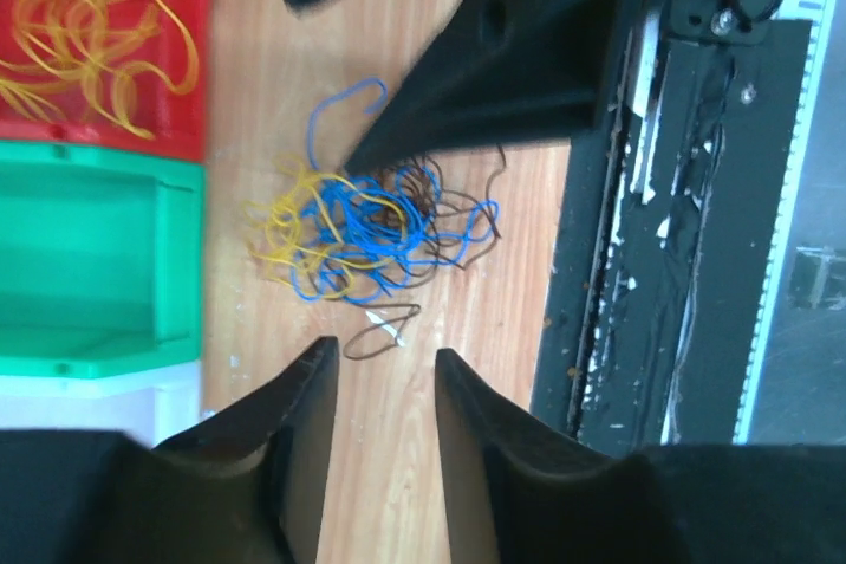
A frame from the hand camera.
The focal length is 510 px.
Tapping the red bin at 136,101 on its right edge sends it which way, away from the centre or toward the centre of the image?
away from the centre
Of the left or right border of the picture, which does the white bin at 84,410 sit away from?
right
